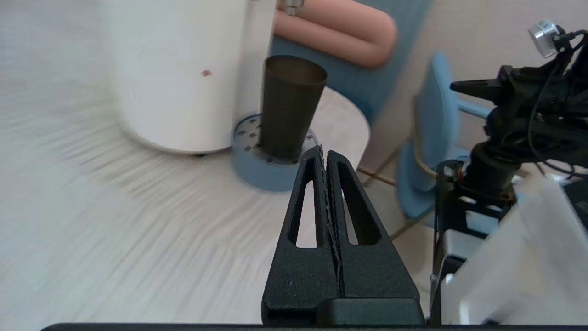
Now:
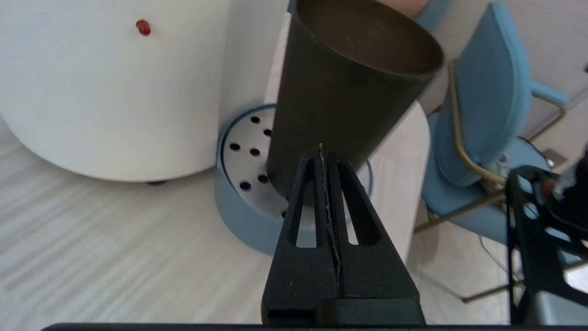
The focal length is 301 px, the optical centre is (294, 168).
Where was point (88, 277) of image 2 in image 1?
[169, 195]
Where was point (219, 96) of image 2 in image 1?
[234, 104]
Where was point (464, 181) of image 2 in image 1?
[425, 187]
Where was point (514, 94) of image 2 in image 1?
[444, 113]
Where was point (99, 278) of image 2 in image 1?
[174, 196]
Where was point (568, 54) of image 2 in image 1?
hidden
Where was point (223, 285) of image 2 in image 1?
[237, 202]
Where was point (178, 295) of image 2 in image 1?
[214, 205]
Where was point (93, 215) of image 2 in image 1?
[168, 170]
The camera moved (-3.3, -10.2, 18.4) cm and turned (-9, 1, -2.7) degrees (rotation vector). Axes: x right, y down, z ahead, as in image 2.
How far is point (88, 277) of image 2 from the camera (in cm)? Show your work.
Match in image 1: (169, 195)
Lens distortion: small
With the camera's turn undone = (169, 195) rotated by (9, -1, 2.7) degrees = (163, 142)
Parallax in y = 142 - 277 = -135 px
Pixels from centre = 142 - 168 = -26 px
Depth = (focal length · move down - pixels from centre · move ahead) / parallax = (301 · (-10.2) - (-26) · 18.4) / (-135) = (-3070.2 - (-478.4)) / (-135) = -2591.8 / (-135) = 19.2 cm
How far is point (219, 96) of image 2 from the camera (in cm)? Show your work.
Match in image 1: (234, 104)
Lens distortion: small
With the camera's turn undone = (234, 104) rotated by (9, -1, 2.7) degrees = (230, 49)
Parallax in y = 49 - 96 = -47 px
Pixels from centre = 49 - 168 = -119 px
Depth = (focal length · move down - pixels from centre · move ahead) / parallax = (301 · (-10.2) - (-119) · 18.4) / (-47) = (-3070.2 - (-2189.6)) / (-47) = -880.6 / (-47) = 18.7 cm
